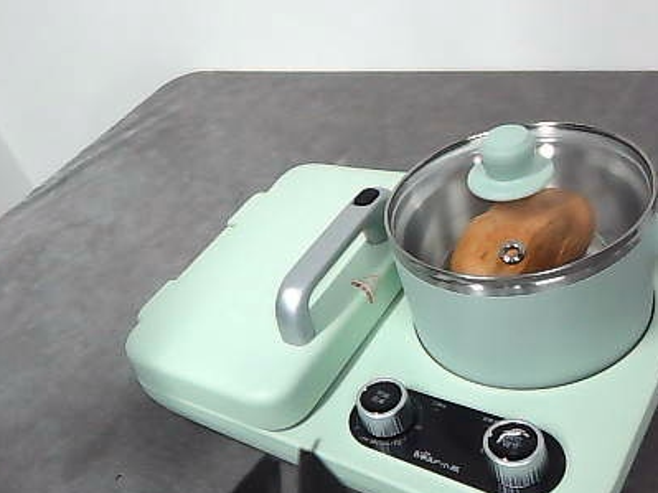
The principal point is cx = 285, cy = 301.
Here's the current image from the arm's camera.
If the camera's axes are x right, y up, z backward, what are the coordinates of the lid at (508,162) relative to the camera, in centimeters?
Answer:
(12.6, 7.8, -42.1)
in camera coordinates (x right, y up, z backward), what is the position of the steel handle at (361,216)? use centimeters.
Answer:
(5.3, 5.9, -51.8)
Estimate the camera-relative 3D coordinates of the orange-brown potato. Units: centimeters. Axes: x right, y up, z backward.
Answer:
(15.7, 4.6, -43.6)
